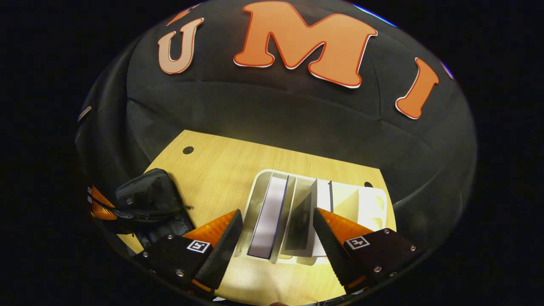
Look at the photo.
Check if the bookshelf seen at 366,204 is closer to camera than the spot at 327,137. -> Yes
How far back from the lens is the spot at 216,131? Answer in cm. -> 59.9 centimeters
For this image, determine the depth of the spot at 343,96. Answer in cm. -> 32.2 centimeters
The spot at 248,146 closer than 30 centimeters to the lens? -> No
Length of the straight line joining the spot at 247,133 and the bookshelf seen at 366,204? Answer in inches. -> 20.3 inches
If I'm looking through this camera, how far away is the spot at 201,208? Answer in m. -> 0.360 meters
